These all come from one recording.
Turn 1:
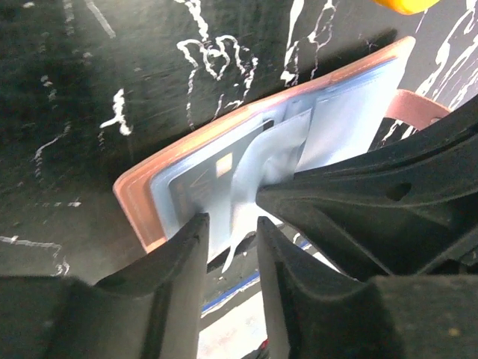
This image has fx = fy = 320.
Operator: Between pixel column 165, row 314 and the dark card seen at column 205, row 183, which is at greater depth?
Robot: the dark card seen at column 205, row 183
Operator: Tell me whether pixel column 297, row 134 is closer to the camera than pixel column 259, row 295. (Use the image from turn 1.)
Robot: yes
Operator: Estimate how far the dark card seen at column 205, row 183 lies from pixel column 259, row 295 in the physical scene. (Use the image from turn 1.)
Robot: approx. 0.270 m
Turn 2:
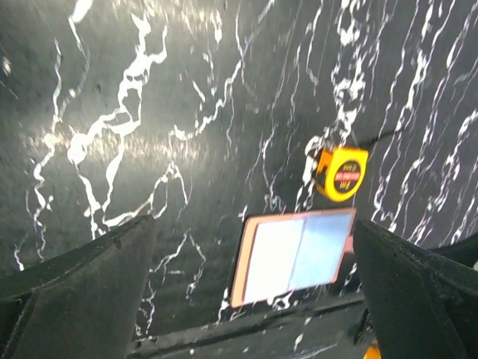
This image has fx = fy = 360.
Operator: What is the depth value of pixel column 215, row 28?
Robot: approx. 0.270 m
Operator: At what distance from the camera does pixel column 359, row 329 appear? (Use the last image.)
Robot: approx. 0.562 m
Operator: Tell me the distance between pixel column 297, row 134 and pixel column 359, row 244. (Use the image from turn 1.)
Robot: approx. 0.057 m
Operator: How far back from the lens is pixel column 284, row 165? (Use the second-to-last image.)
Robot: approx. 0.165 m
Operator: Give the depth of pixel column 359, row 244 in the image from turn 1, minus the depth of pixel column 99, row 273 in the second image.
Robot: 0.040 m
